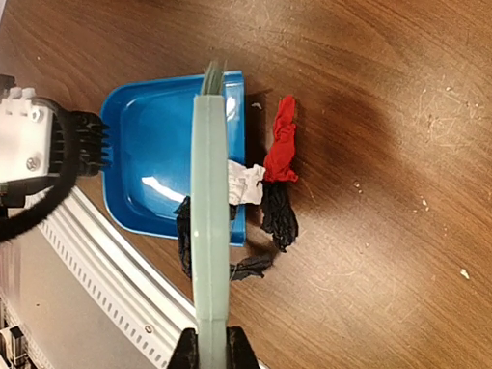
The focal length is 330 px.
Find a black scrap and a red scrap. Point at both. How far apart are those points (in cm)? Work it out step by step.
Black scrap: at (280, 223), depth ≈ 23.0 cm
Red scrap: at (277, 162), depth ≈ 22.3 cm
Difference in the image plane ≈ 4.4 cm
Depth difference = 23.0 − 22.3 = 0.7 cm
Straight-line distance = √(difference in the image plane² + depth difference²) = √(4.4² + 0.7²) = 4.5 cm
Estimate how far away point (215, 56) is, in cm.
25.5
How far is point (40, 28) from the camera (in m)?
0.403
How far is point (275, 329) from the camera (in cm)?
25.7
